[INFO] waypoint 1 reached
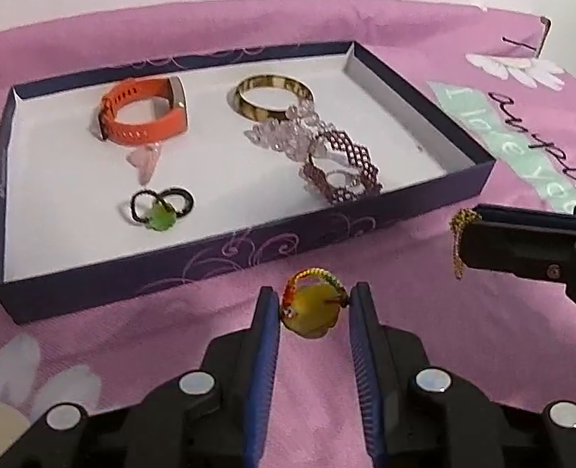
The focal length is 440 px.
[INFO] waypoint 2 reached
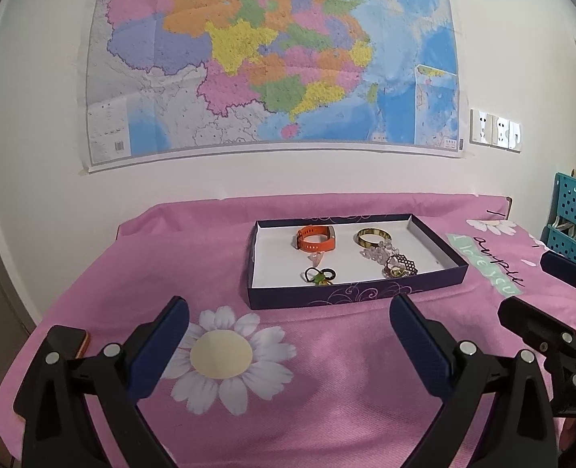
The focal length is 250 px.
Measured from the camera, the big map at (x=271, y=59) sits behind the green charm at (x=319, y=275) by 7.3 cm.
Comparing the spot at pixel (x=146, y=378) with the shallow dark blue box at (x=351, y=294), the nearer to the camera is the spot at pixel (x=146, y=378).
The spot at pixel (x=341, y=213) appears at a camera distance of 50.7 cm.
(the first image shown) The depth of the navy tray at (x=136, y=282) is 19.6 cm.
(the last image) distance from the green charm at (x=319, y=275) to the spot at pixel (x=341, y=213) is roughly 22.4 cm
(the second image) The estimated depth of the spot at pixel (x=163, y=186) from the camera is 49.3 cm.
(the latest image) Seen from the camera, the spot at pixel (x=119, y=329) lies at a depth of 22.8 cm.
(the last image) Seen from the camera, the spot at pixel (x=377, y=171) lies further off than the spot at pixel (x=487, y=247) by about 14.5 cm.
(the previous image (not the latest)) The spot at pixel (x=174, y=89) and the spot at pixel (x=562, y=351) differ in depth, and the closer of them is the spot at pixel (x=562, y=351).
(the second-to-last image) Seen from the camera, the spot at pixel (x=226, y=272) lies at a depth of 22.0 cm.
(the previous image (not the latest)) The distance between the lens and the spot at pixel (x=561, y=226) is 13.5 cm.
